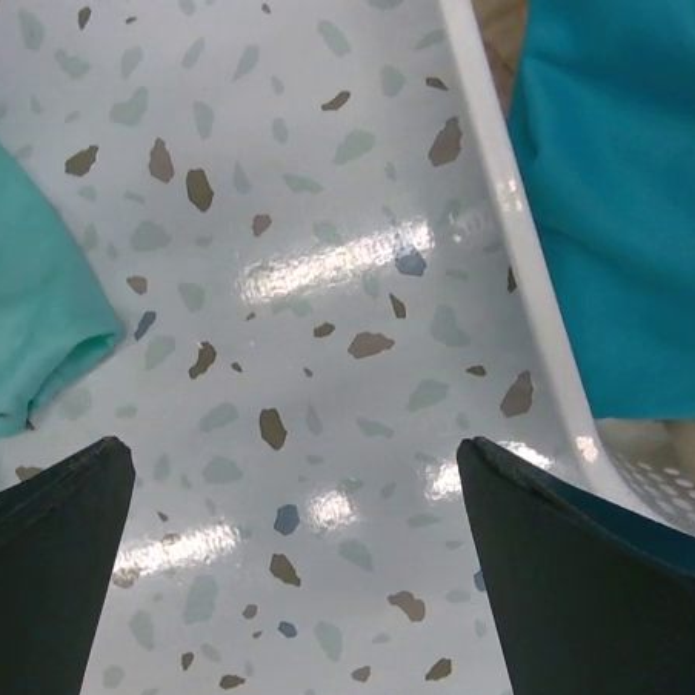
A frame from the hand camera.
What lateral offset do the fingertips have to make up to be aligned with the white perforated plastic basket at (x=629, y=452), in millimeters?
right: 138
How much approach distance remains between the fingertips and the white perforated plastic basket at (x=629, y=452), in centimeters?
5.4
